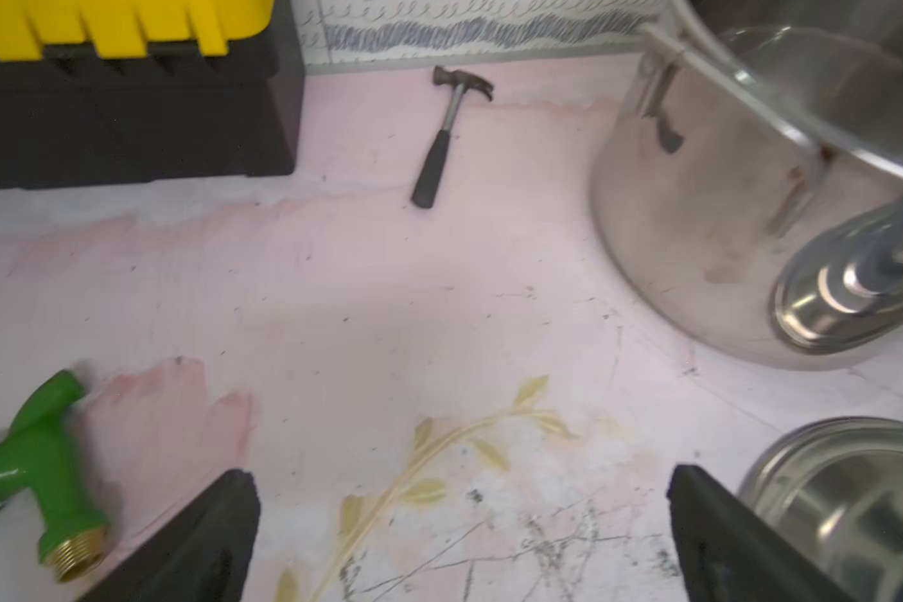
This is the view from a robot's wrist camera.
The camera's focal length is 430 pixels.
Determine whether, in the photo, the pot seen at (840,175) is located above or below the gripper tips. Above
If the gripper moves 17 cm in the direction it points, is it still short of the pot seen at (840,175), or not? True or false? False
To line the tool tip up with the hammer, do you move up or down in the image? up
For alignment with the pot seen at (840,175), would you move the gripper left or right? right
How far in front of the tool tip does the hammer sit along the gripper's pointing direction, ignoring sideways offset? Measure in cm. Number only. 39.7
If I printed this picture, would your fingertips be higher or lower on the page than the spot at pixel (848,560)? Higher
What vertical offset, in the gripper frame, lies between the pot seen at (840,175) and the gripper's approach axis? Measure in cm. up by 3.3
